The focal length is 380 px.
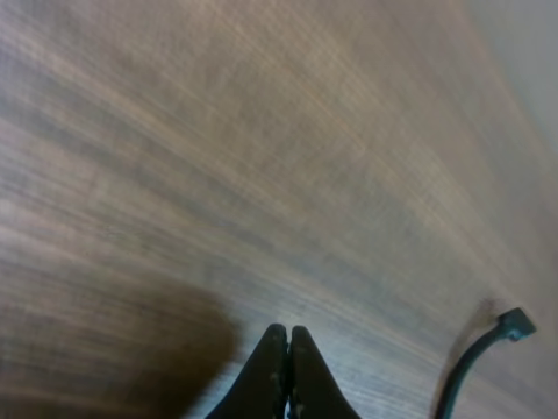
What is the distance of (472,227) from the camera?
0.718ft

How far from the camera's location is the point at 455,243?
0.201m

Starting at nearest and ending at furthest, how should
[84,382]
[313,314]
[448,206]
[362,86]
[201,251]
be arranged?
1. [84,382]
2. [201,251]
3. [313,314]
4. [362,86]
5. [448,206]

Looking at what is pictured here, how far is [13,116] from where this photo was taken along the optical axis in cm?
7.9

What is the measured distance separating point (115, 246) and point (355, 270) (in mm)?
87

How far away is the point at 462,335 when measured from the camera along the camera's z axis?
0.190m

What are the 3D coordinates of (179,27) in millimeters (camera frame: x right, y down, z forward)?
(-28, -52, 109)

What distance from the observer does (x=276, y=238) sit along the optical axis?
0.393 feet

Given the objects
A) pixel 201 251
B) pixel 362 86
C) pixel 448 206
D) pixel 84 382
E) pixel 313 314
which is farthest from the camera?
pixel 448 206

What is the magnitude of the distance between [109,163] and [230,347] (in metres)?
0.057

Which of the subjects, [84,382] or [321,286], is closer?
[84,382]

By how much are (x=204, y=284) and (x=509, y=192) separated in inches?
10.09

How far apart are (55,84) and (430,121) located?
0.587 feet

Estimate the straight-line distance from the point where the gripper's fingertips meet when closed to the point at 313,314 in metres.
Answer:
0.031

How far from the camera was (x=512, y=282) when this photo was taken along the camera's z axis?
0.248 m

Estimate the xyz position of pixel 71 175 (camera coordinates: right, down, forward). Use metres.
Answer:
(-0.046, -0.008, 0.085)

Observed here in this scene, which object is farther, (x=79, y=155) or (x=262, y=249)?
(x=262, y=249)

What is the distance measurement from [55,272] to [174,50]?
0.217ft

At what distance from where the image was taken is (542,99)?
0.308m

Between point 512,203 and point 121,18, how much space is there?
278 millimetres

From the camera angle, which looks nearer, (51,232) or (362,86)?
(51,232)

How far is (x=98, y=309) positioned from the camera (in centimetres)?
8.4

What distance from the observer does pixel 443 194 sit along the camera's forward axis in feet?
0.657

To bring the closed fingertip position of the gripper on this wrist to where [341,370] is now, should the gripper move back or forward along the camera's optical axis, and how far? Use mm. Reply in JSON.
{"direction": "forward", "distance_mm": 34}

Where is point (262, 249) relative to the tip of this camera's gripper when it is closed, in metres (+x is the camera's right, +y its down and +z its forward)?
(-0.007, -0.022, 0.021)

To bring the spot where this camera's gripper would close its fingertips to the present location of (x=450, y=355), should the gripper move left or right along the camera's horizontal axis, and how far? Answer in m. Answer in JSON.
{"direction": "right", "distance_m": 0.082}

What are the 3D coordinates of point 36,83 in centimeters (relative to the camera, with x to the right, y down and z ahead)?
(-5.3, -2.7, 8.3)
